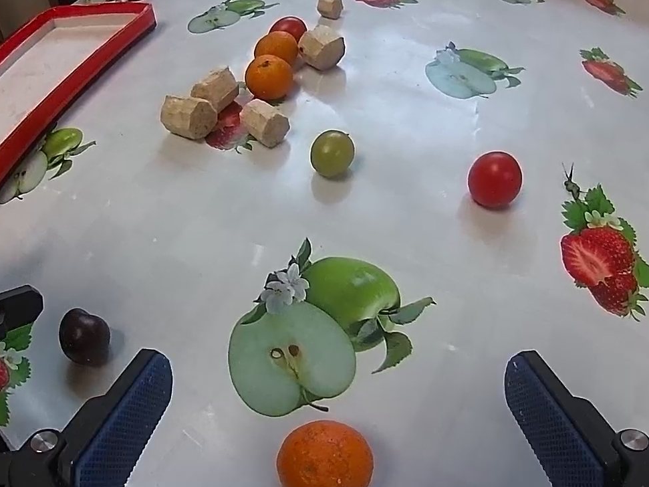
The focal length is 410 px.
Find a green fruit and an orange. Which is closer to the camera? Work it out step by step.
Green fruit: at (293, 356), depth ≈ 18.4 cm
Orange: at (323, 461), depth ≈ 12.9 cm
Comparison: 12.9 < 18.4
Closer to the camera: orange
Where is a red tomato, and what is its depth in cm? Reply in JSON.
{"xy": [494, 181], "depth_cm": 21.6}
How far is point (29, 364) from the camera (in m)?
0.170
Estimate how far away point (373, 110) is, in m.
0.286
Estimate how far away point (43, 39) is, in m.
0.399
